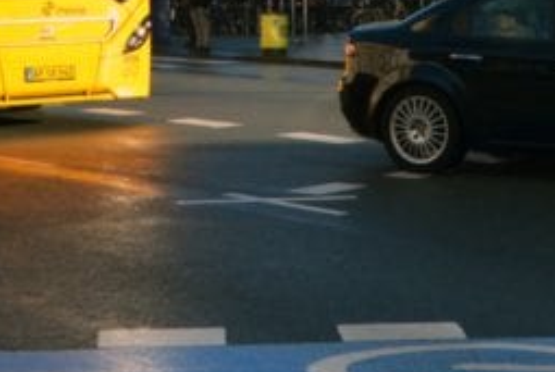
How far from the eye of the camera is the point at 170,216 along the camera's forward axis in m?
11.2

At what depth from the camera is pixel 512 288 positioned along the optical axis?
8.37 m

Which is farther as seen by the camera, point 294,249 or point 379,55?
point 379,55

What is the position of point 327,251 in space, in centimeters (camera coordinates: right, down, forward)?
(27, 35, 960)

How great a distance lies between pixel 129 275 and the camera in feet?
29.5

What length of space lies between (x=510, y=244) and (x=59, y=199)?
372 centimetres

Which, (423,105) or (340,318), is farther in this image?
(423,105)

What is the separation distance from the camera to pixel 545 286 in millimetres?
8433

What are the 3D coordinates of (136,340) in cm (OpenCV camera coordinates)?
(-57, 63, 732)

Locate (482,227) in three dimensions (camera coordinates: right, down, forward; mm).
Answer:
(1200, 244, 10410)

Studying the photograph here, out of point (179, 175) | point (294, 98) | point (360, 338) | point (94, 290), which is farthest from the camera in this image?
point (294, 98)

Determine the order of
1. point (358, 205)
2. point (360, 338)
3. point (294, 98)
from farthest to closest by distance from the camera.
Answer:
point (294, 98) > point (358, 205) > point (360, 338)

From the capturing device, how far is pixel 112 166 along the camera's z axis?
14.3 meters

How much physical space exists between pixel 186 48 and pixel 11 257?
2822cm

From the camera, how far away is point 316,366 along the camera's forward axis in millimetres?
6702

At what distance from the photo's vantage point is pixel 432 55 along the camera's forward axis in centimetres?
1295

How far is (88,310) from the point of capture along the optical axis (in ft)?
26.5

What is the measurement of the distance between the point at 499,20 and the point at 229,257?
4.07m

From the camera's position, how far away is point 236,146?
1586 centimetres

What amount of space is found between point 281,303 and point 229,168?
6.01 meters

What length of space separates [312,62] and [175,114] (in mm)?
12248

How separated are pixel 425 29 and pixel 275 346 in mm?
6385

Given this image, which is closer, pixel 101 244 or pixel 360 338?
pixel 360 338
